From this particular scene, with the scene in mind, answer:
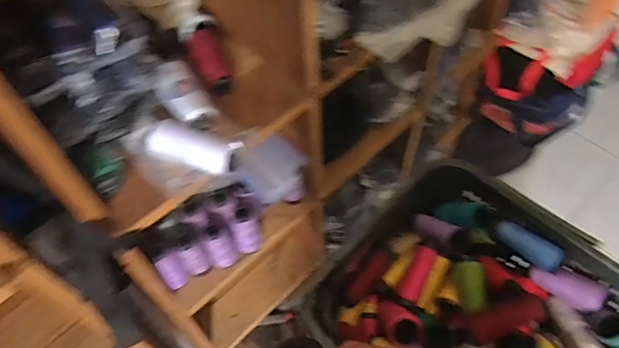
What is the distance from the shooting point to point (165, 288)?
76.3 centimetres

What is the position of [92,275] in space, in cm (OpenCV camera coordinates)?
(-27.4, 12.8, 56.8)

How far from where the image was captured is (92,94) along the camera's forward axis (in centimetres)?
50.6

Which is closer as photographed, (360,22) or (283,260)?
(360,22)

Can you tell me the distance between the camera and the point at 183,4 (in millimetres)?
696

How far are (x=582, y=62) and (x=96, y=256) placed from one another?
4.057 feet

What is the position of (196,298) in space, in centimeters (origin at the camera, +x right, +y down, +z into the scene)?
(-20.3, 22.6, 81.5)

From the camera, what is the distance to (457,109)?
1.413 meters

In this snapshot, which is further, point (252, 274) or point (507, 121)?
point (507, 121)

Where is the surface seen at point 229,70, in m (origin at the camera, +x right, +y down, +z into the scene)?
(-0.119, -0.153, 0.670)

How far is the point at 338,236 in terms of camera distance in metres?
1.073

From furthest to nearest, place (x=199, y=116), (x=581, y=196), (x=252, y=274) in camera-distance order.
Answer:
(x=581, y=196)
(x=252, y=274)
(x=199, y=116)

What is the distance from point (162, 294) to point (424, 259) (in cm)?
44.4

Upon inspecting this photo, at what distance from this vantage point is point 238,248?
0.815 meters

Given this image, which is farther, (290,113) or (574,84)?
(574,84)

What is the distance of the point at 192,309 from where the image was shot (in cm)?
82.3

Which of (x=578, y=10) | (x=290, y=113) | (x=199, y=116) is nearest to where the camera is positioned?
(x=199, y=116)

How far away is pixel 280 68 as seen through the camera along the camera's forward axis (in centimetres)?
64.8

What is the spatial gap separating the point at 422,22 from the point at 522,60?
623 millimetres

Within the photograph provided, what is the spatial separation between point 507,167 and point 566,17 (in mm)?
717

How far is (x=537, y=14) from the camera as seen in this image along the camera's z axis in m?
1.150

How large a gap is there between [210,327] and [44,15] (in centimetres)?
76.2

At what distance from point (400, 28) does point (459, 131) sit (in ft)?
2.576
